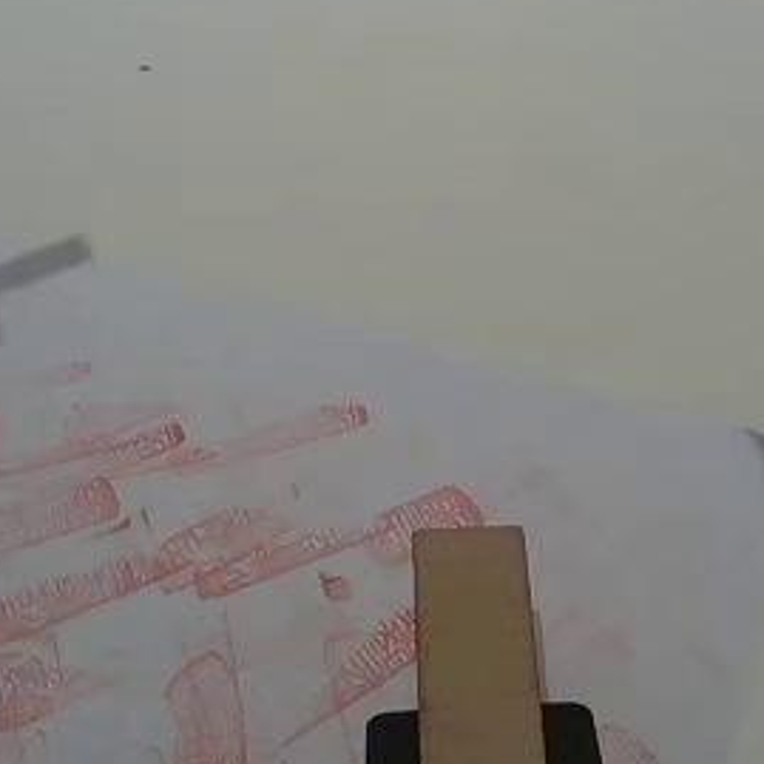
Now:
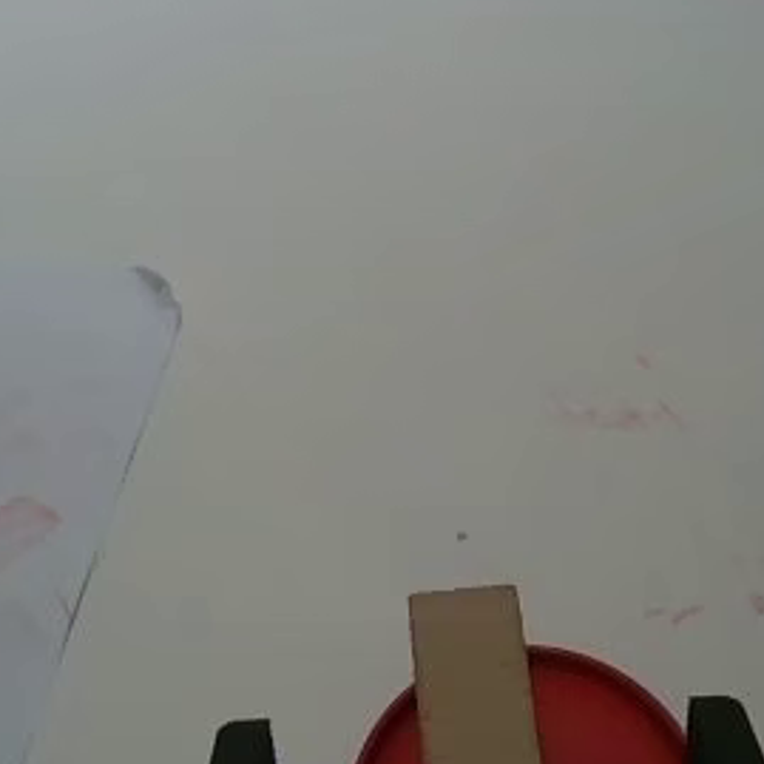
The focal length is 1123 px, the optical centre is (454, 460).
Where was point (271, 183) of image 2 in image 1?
out of view
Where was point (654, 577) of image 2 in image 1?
out of view
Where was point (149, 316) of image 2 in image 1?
out of view
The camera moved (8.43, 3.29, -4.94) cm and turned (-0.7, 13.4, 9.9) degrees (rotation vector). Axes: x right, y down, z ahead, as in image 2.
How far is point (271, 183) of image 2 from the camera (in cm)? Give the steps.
Same point in image 1: out of view, so can't triangulate
Estimated depth ~ 29.8 cm
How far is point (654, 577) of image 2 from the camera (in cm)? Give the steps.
Same point in image 1: out of view, so can't triangulate
Estimated depth ~ 22.9 cm
